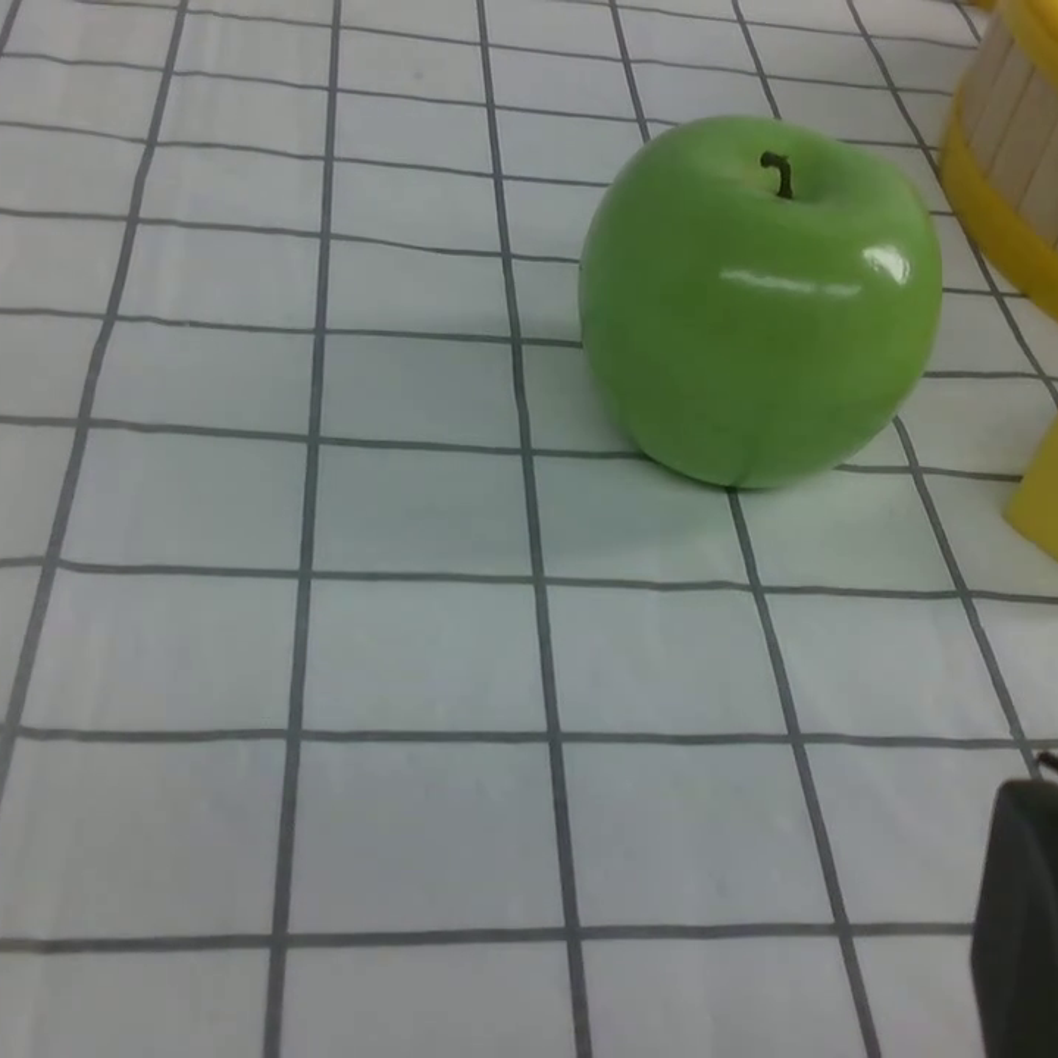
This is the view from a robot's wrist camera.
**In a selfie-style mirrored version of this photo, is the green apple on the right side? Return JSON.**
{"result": "no"}

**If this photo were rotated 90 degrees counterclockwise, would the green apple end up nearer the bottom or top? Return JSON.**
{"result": "top"}

